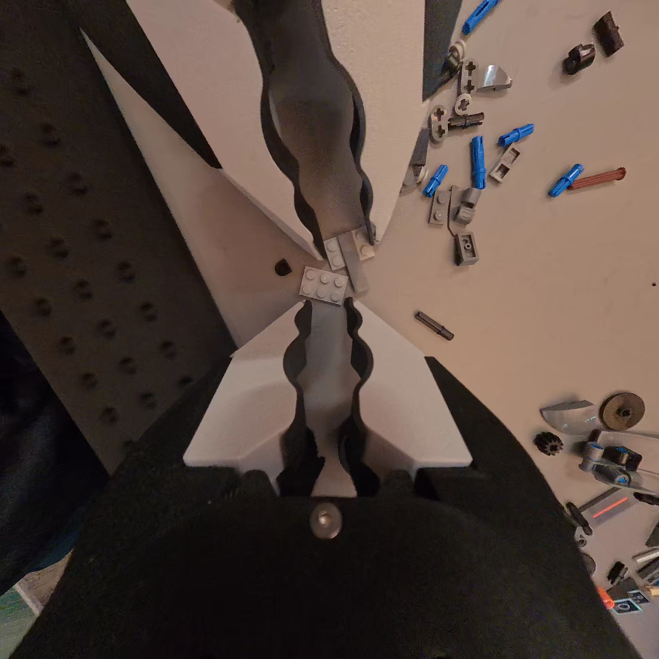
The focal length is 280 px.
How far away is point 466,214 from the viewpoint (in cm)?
13.9

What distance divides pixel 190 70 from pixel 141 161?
0.089 m

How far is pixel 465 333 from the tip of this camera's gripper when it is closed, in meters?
0.080

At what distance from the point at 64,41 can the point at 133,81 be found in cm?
10.1

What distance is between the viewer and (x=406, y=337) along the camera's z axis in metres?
0.160

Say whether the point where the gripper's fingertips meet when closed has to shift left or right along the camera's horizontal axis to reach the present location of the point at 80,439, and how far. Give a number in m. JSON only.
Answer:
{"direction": "left", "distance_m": 0.175}

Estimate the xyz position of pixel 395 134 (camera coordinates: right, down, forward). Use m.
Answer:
(0.022, -0.065, 0.092)

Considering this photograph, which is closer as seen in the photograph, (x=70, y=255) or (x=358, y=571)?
(x=358, y=571)

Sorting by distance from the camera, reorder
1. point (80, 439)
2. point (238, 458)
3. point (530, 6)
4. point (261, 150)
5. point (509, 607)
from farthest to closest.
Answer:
point (80, 439) → point (530, 6) → point (261, 150) → point (238, 458) → point (509, 607)

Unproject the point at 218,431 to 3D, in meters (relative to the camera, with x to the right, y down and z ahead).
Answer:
(-0.028, 0.025, 0.069)

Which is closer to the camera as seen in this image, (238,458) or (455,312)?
(238,458)

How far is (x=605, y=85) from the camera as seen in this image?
131mm

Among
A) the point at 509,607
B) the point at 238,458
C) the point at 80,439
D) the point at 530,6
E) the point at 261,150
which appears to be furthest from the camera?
the point at 80,439

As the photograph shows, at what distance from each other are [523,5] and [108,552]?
23.8cm

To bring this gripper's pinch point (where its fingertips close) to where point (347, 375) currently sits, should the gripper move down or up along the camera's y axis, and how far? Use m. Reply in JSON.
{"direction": "down", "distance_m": 0.043}

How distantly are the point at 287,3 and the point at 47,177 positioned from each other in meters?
0.137

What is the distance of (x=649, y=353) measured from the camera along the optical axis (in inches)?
6.22

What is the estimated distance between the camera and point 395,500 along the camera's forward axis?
0.172 feet

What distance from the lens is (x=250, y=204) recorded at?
14.7cm

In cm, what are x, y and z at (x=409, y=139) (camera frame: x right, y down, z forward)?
(2.7, -6.5, 9.4)

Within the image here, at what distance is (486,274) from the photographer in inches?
5.97

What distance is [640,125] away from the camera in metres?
0.134

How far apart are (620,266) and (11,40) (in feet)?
1.001

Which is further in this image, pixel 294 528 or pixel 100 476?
pixel 100 476

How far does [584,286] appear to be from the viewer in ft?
0.497

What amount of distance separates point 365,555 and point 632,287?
7.88 inches

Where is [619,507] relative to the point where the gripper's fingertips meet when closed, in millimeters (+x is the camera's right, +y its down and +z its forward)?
(184, 128, 24)
